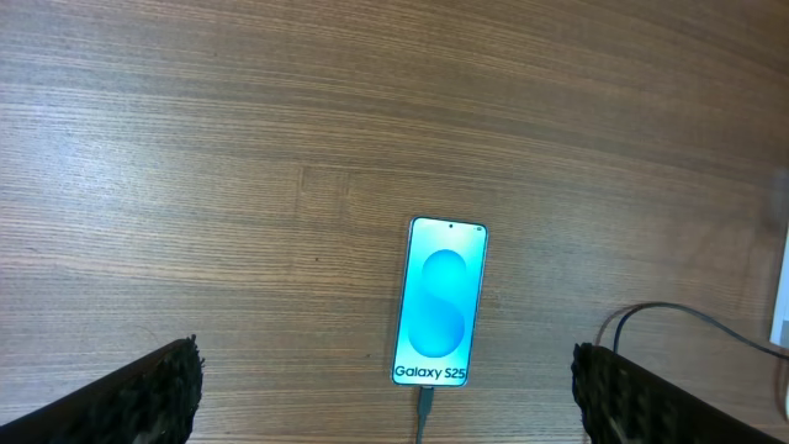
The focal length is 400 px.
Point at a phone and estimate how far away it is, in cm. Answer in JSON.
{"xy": [448, 242], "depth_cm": 34.4}
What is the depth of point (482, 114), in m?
0.355
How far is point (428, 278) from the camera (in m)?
0.343
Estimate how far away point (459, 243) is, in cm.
34.6
